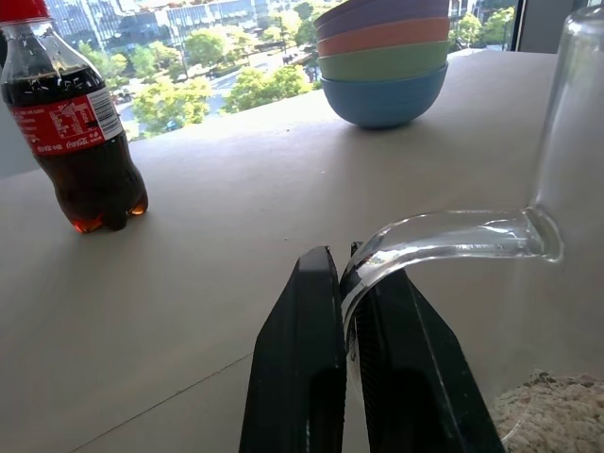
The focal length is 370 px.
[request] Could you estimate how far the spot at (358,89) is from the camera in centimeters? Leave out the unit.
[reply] 37
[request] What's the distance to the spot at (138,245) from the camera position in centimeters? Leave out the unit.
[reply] 25
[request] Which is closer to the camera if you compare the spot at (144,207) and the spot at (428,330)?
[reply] spot at (428,330)
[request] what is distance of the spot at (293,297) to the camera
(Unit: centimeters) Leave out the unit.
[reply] 7
